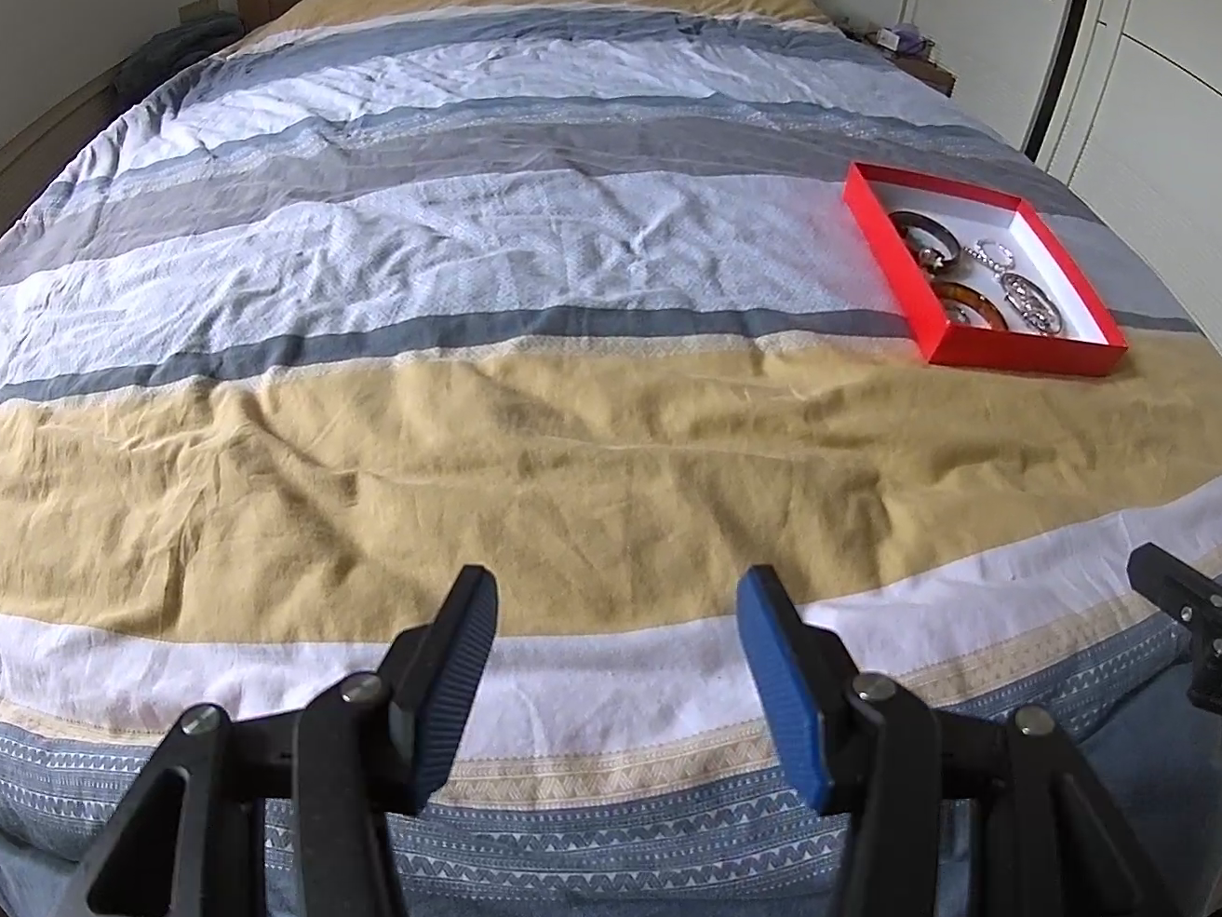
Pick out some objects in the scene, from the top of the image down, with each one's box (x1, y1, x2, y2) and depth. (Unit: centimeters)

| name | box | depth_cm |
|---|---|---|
| wooden nightstand | [889, 56, 956, 97] | 141.8 |
| red box | [843, 163, 1127, 376] | 31.4 |
| black bracelet | [889, 210, 962, 276] | 41.2 |
| silver bracelet | [964, 238, 1015, 276] | 42.5 |
| silver bracelet | [999, 271, 1065, 335] | 38.3 |
| brown bangle | [931, 281, 1010, 331] | 37.5 |

